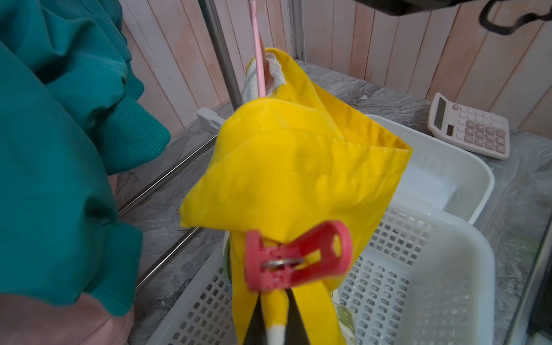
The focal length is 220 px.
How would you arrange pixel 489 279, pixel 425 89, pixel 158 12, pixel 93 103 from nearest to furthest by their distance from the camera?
pixel 93 103, pixel 489 279, pixel 158 12, pixel 425 89

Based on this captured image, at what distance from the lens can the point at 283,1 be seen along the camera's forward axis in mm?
692

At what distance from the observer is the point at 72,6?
0.268 m

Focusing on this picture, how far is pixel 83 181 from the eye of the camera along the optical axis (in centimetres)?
9.8

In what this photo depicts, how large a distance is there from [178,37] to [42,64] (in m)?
0.517

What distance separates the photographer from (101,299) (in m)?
0.121

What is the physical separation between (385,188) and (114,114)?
0.564ft

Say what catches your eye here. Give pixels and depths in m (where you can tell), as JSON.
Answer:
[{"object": "basket", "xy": [479, 262], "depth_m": 0.216}, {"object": "red clothespin", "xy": [293, 258]}, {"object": "yellow jacket", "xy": [293, 176], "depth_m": 0.092}]

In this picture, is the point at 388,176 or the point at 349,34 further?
the point at 349,34

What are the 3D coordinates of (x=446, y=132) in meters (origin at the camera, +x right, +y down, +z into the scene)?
(0.337, -0.073, 0.434)

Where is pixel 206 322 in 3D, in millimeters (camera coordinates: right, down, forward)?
(-80, 163, 259)

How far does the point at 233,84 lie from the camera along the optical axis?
0.395 meters

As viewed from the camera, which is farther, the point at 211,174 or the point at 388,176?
the point at 388,176

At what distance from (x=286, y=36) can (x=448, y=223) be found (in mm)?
722

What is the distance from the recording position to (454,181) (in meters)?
0.380

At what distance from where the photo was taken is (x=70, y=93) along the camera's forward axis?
121 millimetres

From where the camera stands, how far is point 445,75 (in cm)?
54.3

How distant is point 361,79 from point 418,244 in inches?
22.87
